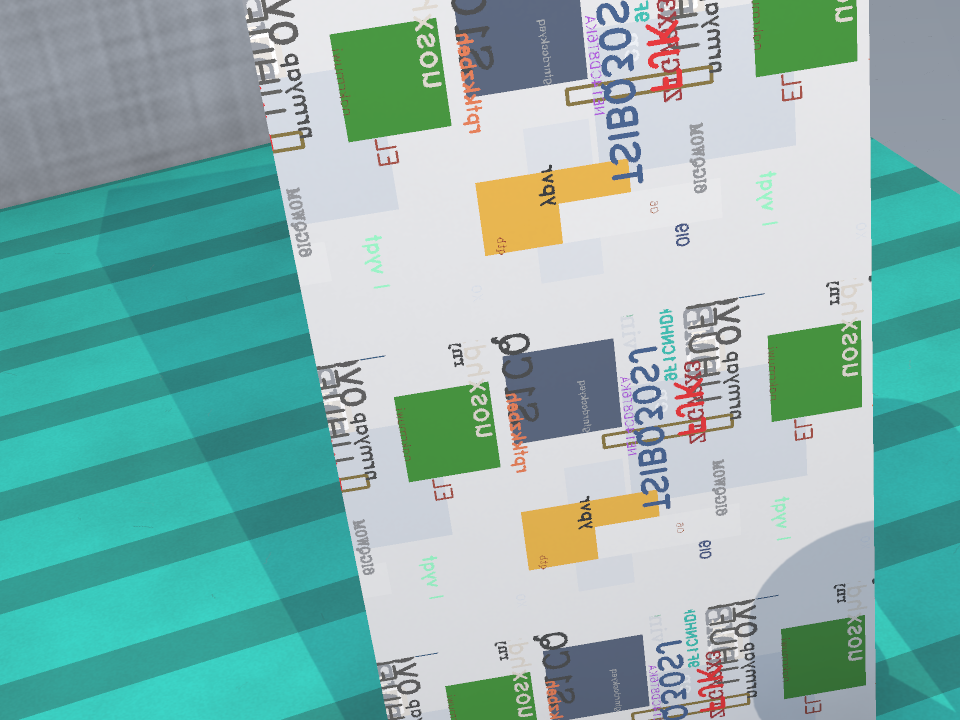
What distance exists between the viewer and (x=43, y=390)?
20.05 inches

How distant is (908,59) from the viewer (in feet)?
7.54

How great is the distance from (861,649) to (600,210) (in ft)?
0.35

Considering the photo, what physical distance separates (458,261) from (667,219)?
0.03 meters

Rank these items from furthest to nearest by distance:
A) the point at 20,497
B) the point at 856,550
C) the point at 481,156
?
1. the point at 20,497
2. the point at 856,550
3. the point at 481,156

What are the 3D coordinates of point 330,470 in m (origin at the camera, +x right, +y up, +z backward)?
(-0.040, -0.029, -0.452)

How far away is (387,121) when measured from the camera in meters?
0.26

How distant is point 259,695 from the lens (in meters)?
0.38

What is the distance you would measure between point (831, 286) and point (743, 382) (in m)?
0.02

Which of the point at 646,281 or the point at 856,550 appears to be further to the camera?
the point at 856,550

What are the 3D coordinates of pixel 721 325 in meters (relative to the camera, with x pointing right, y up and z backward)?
(0.040, 0.006, -0.281)

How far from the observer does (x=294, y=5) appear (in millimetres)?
247

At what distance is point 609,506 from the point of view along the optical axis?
0.30m

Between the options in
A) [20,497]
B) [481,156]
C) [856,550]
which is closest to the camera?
[481,156]

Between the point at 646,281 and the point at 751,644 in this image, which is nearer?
the point at 646,281

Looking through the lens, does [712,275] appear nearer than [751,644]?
Yes

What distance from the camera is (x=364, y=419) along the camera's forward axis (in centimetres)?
28.3

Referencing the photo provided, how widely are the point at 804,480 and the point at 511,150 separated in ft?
0.27

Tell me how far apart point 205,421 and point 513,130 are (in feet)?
0.80

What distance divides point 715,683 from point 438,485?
7.1 centimetres

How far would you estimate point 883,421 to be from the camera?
0.44 meters

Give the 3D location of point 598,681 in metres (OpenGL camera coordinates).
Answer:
(0.022, -0.060, -0.316)

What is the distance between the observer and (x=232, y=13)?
0.63 meters
